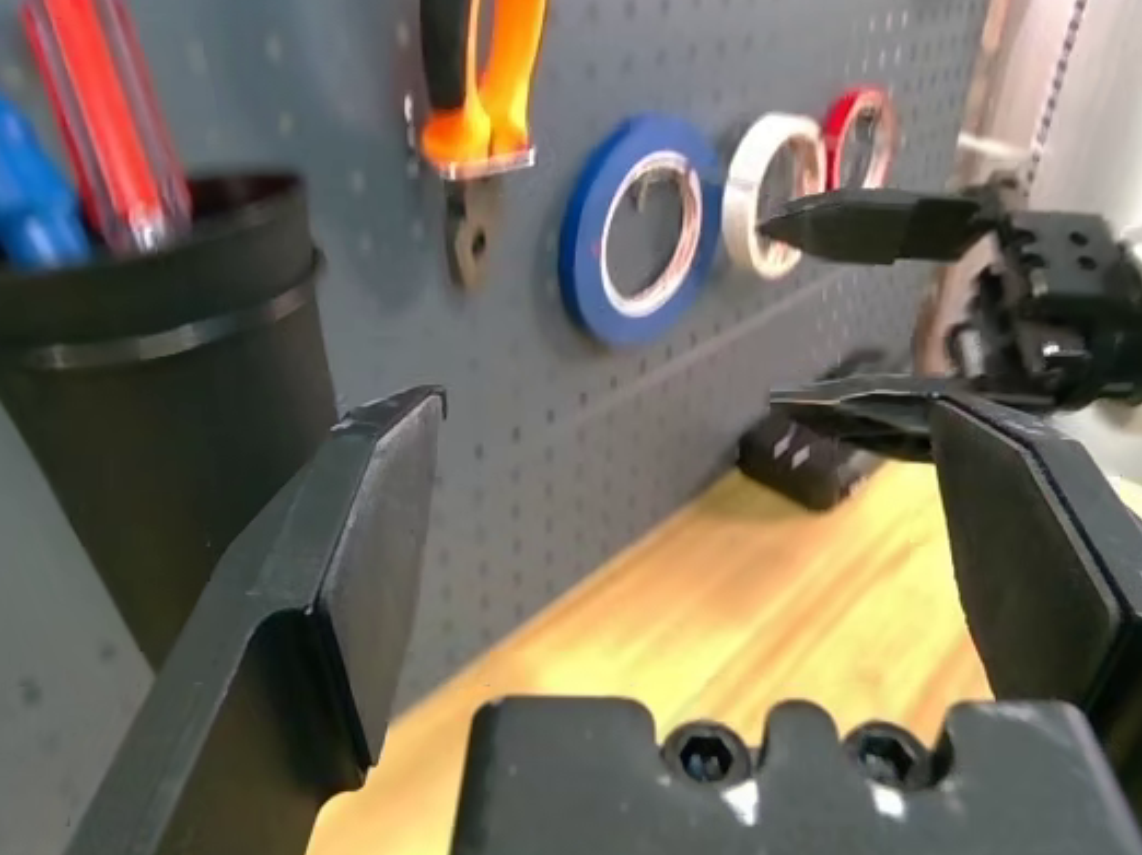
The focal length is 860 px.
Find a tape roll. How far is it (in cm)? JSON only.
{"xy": [646, 147], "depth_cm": 41.2}
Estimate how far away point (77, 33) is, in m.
0.210
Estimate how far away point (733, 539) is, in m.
0.568
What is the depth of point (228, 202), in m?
0.232
